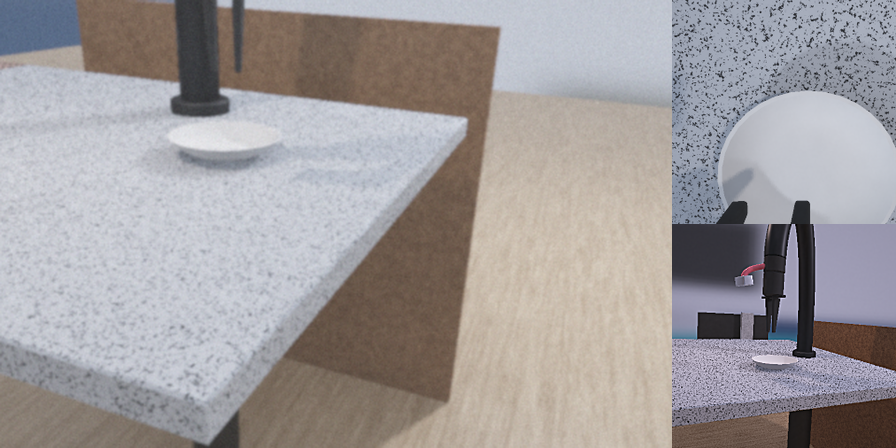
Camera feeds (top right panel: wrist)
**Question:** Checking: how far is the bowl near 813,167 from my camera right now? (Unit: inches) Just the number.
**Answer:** 9

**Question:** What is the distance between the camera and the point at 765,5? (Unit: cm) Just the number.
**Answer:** 21

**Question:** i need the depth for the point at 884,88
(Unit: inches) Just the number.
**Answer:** 8

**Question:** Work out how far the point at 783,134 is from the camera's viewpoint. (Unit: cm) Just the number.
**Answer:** 23

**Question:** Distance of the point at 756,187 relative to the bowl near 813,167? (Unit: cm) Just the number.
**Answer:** 5

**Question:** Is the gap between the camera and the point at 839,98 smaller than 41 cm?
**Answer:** Yep

